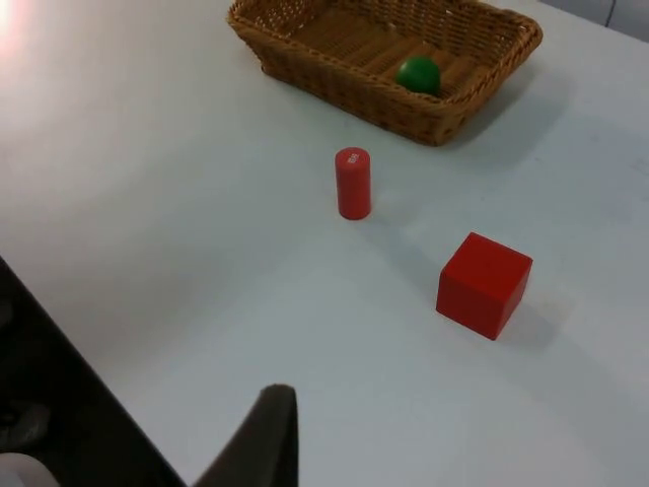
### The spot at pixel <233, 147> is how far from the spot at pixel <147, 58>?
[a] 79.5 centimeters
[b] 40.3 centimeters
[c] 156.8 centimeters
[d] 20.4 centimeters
d

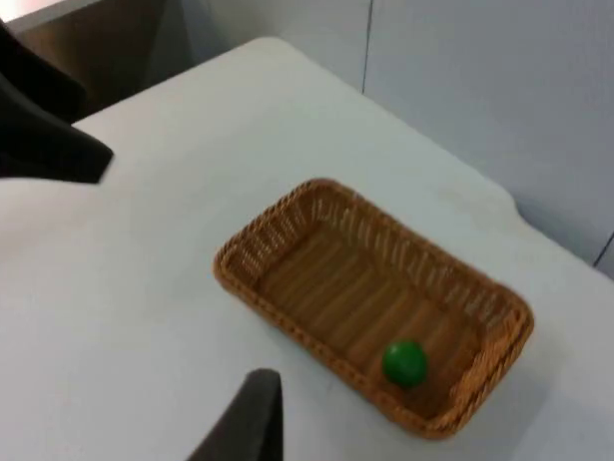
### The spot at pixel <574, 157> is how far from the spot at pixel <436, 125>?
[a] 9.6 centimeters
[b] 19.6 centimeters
b

